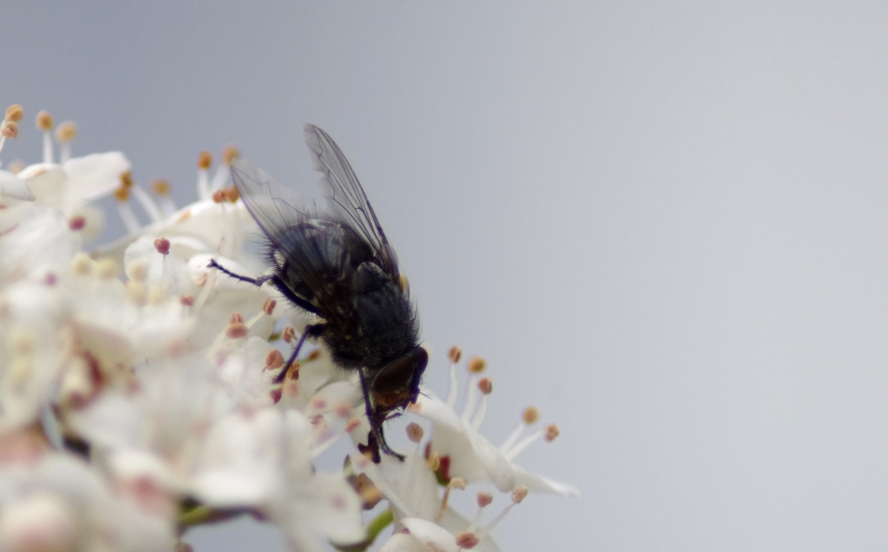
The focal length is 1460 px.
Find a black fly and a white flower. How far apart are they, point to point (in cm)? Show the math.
Black fly: pixel (340, 281), depth: about 5.5 cm
White flower: pixel (478, 448), depth: about 5.5 cm
Difference across the image: about 0.8 cm
Depth difference = 5.5 - 5.5 = 0.0 cm
Distance = sqrt(difference across the image^2 + depth difference^2) = sqrt(0.8^2 + 0.0^2) = 0.8 cm
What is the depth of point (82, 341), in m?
0.043
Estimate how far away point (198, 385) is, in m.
0.042
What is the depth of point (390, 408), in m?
0.054
